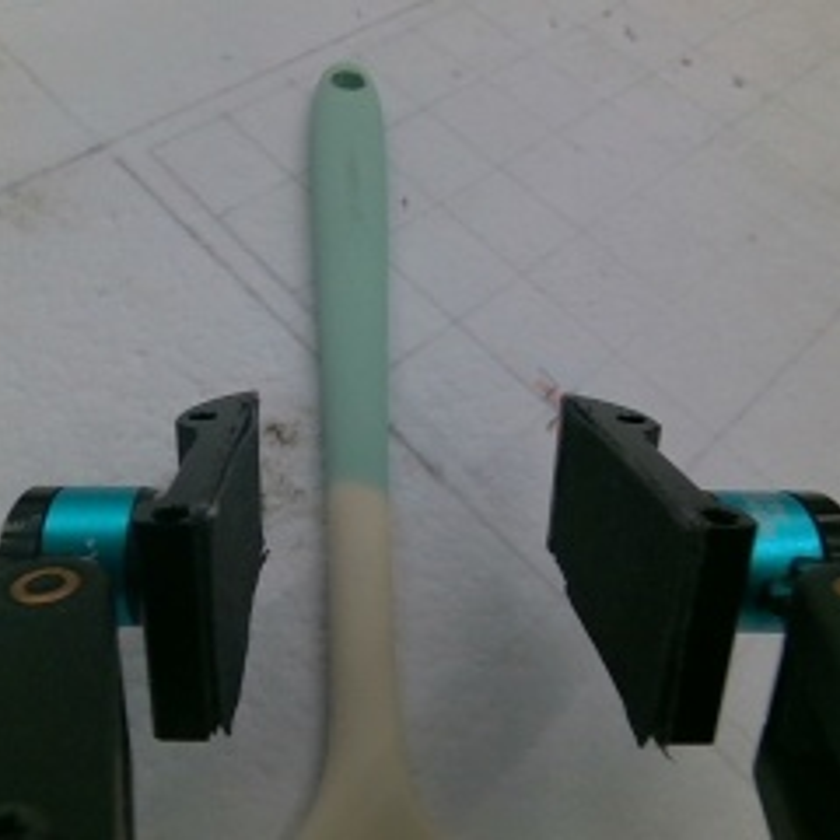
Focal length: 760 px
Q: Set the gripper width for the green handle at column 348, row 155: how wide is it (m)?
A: 0.014 meters.
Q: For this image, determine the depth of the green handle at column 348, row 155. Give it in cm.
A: 16.1 centimeters.
